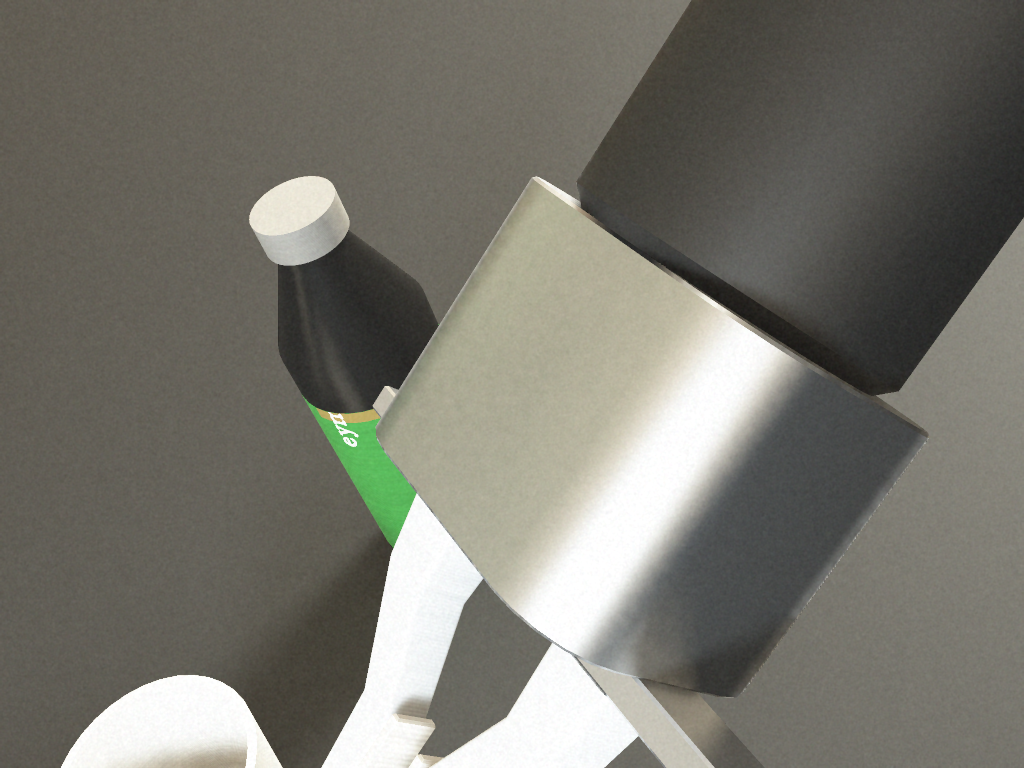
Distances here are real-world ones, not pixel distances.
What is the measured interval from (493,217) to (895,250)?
496mm

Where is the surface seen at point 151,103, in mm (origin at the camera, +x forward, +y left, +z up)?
(863, 260, 202)

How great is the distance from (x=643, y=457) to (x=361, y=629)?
343 mm

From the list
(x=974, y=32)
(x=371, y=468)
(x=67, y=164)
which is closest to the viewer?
(x=974, y=32)

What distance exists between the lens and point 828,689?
1.367 feet

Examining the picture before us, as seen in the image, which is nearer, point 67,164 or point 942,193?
point 942,193

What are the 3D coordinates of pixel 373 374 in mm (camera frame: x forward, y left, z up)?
(410, 47, 3)

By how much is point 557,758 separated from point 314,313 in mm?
238

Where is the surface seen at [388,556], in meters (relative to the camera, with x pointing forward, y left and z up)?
(0.512, 0.053, -0.074)

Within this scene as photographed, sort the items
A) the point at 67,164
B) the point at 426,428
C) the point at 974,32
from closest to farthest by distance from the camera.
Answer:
the point at 974,32 < the point at 426,428 < the point at 67,164

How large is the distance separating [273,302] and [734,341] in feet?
1.711

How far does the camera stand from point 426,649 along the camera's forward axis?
0.228m

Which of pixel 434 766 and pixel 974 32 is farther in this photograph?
pixel 434 766

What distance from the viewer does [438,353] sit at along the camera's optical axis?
0.206 m

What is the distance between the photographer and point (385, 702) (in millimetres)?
224

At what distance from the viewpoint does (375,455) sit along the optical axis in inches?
17.24

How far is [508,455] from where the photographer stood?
0.608 ft

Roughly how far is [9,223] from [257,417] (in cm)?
31.6

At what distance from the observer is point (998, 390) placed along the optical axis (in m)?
0.484

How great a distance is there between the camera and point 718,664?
0.190 m

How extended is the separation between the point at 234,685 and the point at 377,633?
0.281 meters

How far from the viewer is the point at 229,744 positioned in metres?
0.405
